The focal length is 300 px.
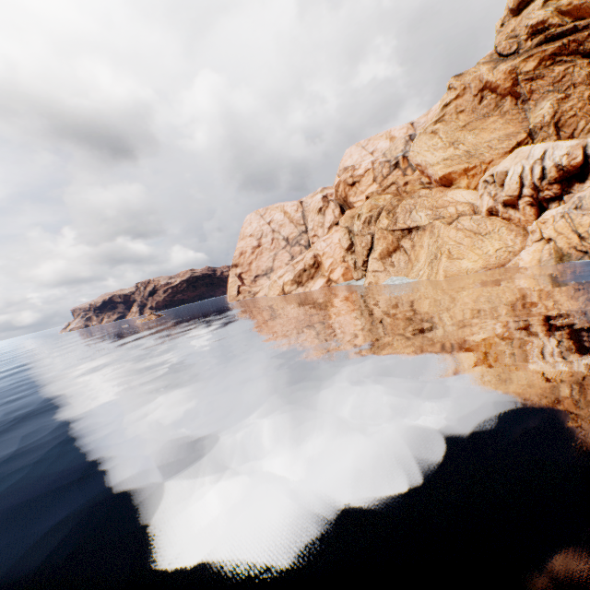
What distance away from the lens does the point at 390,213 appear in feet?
167

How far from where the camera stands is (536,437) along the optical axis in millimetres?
8094

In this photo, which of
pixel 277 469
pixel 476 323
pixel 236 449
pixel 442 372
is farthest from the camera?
pixel 476 323

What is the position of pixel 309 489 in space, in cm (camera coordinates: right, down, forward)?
(39, 535, 813)

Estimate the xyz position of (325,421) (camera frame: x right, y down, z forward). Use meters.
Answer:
(1.18, 4.85, 11.29)

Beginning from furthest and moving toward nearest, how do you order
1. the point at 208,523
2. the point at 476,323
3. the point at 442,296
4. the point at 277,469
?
the point at 442,296
the point at 476,323
the point at 277,469
the point at 208,523

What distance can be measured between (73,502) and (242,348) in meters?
16.7

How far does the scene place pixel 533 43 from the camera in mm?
34312

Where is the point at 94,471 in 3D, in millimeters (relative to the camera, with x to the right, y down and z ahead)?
(-7970, 7018, 11727)

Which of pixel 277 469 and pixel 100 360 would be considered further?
pixel 100 360

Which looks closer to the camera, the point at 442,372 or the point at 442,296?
the point at 442,372

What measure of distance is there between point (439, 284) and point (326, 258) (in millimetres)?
34540

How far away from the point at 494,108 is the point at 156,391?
178 feet

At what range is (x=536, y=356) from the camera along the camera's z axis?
12508 millimetres

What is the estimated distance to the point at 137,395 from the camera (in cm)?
2008

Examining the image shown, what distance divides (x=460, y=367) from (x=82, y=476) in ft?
53.4

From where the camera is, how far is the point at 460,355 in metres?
14.3

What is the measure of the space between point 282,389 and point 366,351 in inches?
228

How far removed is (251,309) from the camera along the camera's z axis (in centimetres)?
5531

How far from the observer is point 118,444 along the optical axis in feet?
44.3

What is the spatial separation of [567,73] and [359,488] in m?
49.1

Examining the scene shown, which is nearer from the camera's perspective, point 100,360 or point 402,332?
point 402,332

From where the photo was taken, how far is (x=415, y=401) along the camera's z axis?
11234 mm
